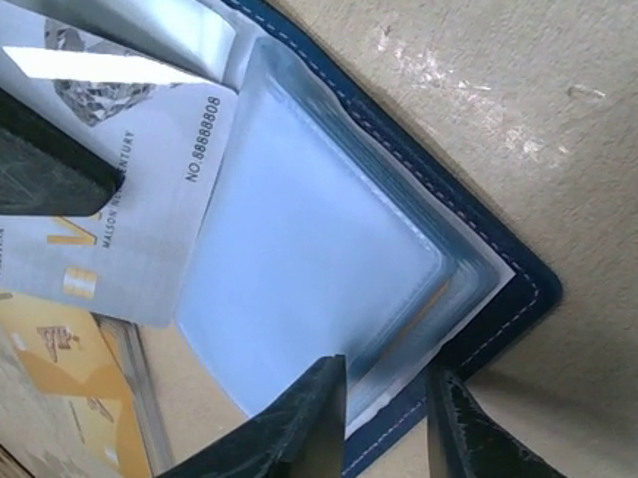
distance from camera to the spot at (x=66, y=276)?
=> About 18.6 cm from the camera.
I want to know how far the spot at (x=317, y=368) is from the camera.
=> 13.7 cm.
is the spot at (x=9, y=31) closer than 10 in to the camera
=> yes
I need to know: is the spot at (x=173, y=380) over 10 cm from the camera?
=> yes
